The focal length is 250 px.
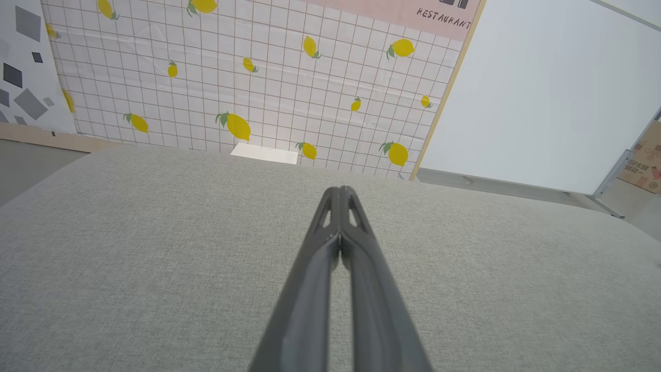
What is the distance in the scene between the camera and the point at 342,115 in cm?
88.8

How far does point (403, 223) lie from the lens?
0.335 m

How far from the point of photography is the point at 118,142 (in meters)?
0.893

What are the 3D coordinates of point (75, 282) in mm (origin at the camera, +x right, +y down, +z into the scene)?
(-209, 88, 197)

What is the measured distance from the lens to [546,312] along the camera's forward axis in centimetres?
24.9

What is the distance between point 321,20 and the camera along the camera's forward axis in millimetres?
737

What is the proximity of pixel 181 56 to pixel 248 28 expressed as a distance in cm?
22.9

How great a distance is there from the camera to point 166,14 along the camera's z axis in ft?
2.315

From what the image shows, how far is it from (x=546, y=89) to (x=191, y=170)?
4.394ft

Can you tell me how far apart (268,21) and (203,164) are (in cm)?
55.4

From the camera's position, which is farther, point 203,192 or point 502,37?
point 502,37

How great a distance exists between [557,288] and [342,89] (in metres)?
0.734

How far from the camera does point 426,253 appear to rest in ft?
0.961

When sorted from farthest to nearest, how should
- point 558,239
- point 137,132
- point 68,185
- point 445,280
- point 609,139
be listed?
point 609,139, point 137,132, point 558,239, point 68,185, point 445,280

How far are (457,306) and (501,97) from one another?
109.5 cm

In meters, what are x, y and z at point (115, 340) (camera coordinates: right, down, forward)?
(-0.150, 0.116, 0.168)

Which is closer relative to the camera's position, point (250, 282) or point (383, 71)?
point (250, 282)

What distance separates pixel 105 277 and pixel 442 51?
3.075 ft

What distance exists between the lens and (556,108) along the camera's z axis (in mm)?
1068

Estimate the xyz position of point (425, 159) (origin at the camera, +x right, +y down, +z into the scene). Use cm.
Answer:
(44.4, -7.6, 117.3)

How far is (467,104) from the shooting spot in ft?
3.438

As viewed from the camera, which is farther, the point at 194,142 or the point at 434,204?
the point at 194,142

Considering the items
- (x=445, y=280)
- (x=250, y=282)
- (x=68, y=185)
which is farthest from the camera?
(x=68, y=185)
